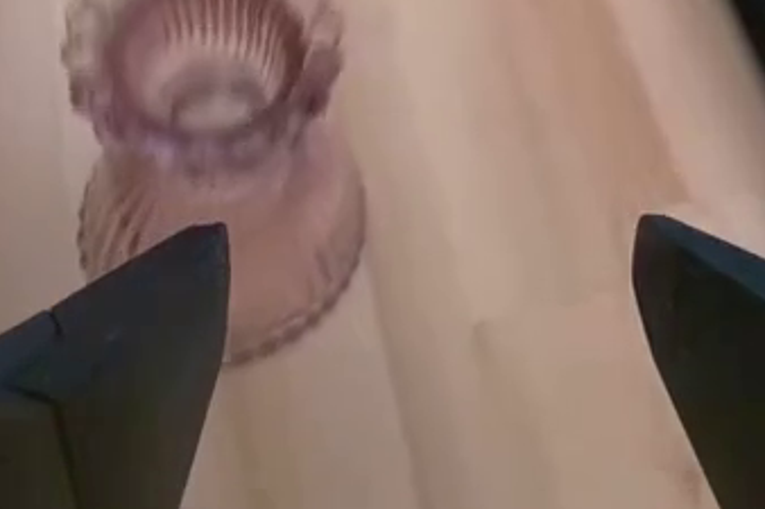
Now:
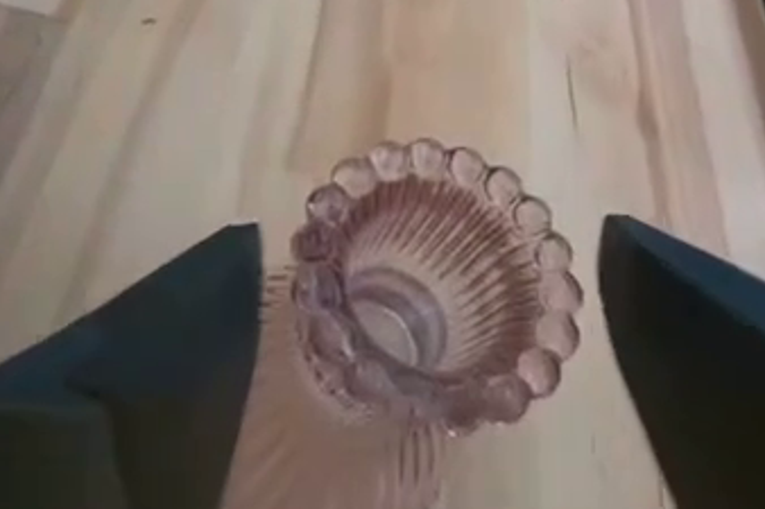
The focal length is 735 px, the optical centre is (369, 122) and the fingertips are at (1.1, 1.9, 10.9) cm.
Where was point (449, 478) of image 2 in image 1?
[352, 145]
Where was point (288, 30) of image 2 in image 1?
out of view
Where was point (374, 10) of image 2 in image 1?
out of view
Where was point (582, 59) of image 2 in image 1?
out of view
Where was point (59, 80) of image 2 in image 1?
out of view
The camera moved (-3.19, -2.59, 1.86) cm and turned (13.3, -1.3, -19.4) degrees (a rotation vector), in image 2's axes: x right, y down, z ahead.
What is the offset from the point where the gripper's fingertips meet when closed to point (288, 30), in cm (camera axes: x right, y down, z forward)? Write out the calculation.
Match in image 1: out of view, so can't triangulate
Depth by eye ≈ 22.3 cm
Right of the camera = (x - centre x) · depth / focal length = (288 - 369) · 22.3 / 735 = -2.5 cm
Down from the camera = (y - centre y) · depth / focal length = (30 - 122) · 22.3 / 735 = -2.8 cm
From the fingertips = (right, down, depth) - fingertips = (-2.5, -2.8, 22.3) - (1.1, 1.9, 10.9) = (-3.6, -4.7, 11.4) cm
If I closed now, would that point be between the fingertips? no
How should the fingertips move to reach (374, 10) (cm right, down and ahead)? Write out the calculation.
Match in image 1: out of view, so can't triangulate
Depth by eye ≈ 23.8 cm
Right of the camera = (x - centre x) · depth / focal length = (374 - 369) · 23.8 / 735 = 0.2 cm
Down from the camera = (y - centre y) · depth / focal length = (10 - 122) · 23.8 / 735 = -3.6 cm
From the fingertips = (right, down, depth) - fingertips = (0.2, -3.6, 23.8) - (1.1, 1.9, 10.9) = (-0.9, -5.5, 12.9) cm
If I closed now, would that point be between the fingertips? no
